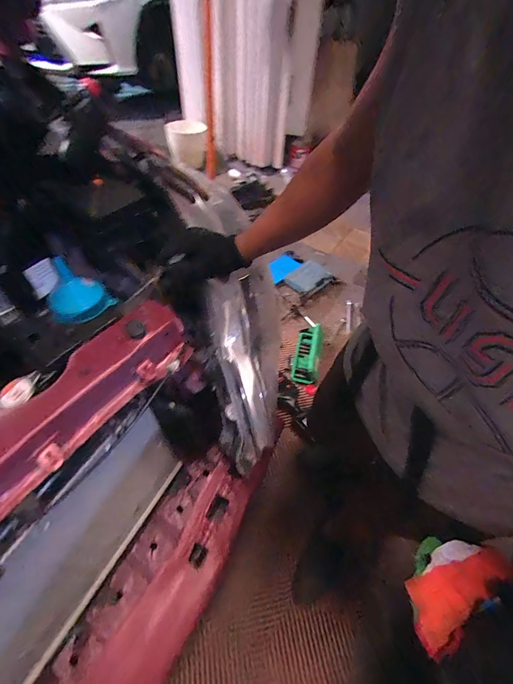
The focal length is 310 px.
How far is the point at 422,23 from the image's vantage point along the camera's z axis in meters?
0.192

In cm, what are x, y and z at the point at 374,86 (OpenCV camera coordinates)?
(11.2, -24.3, 29.8)

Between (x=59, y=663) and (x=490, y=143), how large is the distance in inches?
42.10

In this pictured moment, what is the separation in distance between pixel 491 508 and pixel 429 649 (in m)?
0.182

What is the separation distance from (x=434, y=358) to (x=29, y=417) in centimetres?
47.4

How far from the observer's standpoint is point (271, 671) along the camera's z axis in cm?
85.8

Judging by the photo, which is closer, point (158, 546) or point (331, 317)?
point (158, 546)

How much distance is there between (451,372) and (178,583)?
1.731ft

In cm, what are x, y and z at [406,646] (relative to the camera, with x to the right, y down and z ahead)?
(42.6, 86.4, 89.0)

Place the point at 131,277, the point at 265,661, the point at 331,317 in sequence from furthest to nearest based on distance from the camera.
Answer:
the point at 331,317
the point at 265,661
the point at 131,277

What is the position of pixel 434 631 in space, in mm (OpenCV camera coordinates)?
(214, 348, 376)

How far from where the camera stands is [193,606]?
516 millimetres

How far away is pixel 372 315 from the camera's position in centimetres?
33.4

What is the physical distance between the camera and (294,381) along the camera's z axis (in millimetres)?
1401

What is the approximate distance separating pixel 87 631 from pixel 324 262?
1849 millimetres

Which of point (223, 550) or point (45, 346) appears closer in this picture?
point (223, 550)

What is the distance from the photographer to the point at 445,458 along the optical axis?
40.2cm

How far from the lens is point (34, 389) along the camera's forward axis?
424mm

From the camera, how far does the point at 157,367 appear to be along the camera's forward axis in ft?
1.619

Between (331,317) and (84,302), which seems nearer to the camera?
(84,302)

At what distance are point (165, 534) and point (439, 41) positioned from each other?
39.28 inches

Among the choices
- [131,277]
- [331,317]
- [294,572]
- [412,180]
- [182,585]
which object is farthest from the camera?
[331,317]

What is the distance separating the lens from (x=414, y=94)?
0.212m
